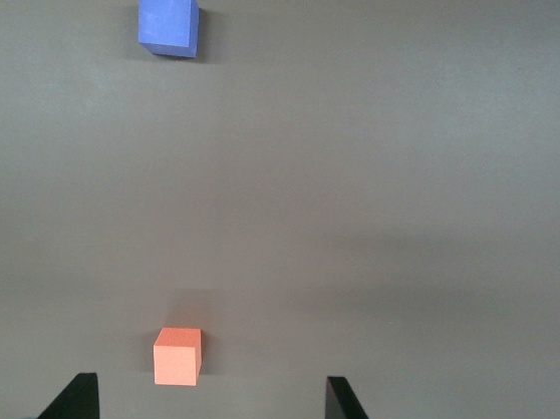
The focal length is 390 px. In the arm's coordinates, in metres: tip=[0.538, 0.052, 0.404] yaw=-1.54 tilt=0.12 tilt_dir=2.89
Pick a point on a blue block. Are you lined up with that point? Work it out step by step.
Blue block: at (169, 22)
Spot straight below the gripper: (240, 218)
Gap right in the picture: about -0.078 m
Gap up in the picture: about 0.239 m
Picture right, in the arm's axes = (cos(yaw), sin(yaw)) = (cos(-1.54), sin(-1.54)) = (0.031, -1.000)
Picture up, in the arm's axes = (-sin(yaw), cos(yaw)) = (1.000, 0.031)
Move = gap right * picture right + gap up * picture up = -0.078 * (0.031, -1.000) + 0.239 * (1.000, 0.031) = (0.237, 0.085) m
Target = tip + move = (0.538, 0.052) + (0.237, 0.085) = (0.775, 0.137) m
Length of the move = sqrt(0.237^2 + 0.085^2) = 0.252 m
Lined up (within 0.02 m)? 0.252 >= 0.02, so no
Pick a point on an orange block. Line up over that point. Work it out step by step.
Orange block: at (177, 346)
Spot straight below the gripper: (240, 218)
Gap right in the picture: about -0.092 m
Gap up in the picture: about -0.177 m
Picture right, in the arm's axes = (cos(yaw), sin(yaw)) = (cos(-1.54), sin(-1.54)) = (0.031, -1.000)
Picture up, in the arm's axes = (-sin(yaw), cos(yaw)) = (1.000, 0.031)
Move = gap right * picture right + gap up * picture up = -0.092 * (0.031, -1.000) + (-0.177) * (1.000, 0.031) = (-0.180, 0.087) m
Target = tip + move = (0.538, 0.052) + (-0.180, 0.087) = (0.358, 0.139) m
Length of the move = sqrt((-0.180)^2 + 0.087^2) = 0.200 m
Already lined up (within 0.02 m)? 0.200 >= 0.02, so no
